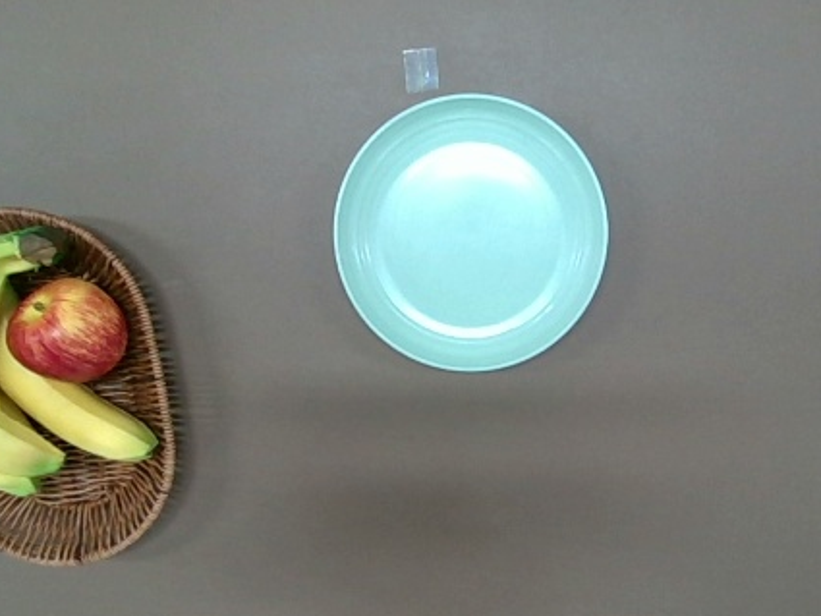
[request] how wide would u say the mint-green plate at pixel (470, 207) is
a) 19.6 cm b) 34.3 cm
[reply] a) 19.6 cm
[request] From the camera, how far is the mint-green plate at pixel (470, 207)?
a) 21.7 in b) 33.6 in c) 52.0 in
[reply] a) 21.7 in
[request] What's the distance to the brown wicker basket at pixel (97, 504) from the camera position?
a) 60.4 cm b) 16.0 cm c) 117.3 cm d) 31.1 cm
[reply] a) 60.4 cm
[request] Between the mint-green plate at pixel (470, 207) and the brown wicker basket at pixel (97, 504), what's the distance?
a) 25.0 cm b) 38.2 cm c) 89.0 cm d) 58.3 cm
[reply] b) 38.2 cm
